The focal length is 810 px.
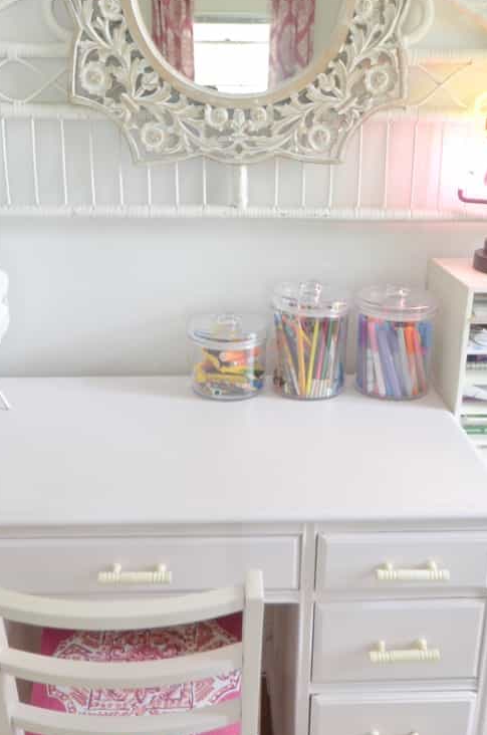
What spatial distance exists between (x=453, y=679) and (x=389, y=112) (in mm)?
1104

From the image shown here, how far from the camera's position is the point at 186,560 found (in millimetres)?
1310

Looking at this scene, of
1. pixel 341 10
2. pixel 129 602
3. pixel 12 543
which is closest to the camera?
pixel 129 602

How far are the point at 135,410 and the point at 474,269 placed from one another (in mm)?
753

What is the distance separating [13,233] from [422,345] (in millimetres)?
913

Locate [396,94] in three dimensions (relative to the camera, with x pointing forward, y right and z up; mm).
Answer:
(1640, 312, 559)

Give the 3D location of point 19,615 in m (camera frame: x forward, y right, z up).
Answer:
(1.03, -0.28, -0.31)

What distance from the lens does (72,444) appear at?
1491 mm

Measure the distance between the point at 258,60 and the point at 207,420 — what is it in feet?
2.39

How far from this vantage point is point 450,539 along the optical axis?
1315 mm

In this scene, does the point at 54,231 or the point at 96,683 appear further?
the point at 54,231

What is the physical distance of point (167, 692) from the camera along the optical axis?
1339 millimetres

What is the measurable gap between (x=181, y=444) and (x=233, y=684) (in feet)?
1.39

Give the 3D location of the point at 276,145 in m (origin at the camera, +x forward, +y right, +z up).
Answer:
(1.67, 0.07, 0.46)

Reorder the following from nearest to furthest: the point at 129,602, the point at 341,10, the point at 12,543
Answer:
1. the point at 129,602
2. the point at 12,543
3. the point at 341,10

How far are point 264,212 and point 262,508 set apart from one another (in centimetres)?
70

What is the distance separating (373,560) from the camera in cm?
132

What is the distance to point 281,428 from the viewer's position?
1.55 meters

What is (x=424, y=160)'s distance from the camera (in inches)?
68.3

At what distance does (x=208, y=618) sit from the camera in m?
1.04

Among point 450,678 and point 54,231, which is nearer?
point 450,678

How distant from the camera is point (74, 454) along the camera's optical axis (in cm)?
145
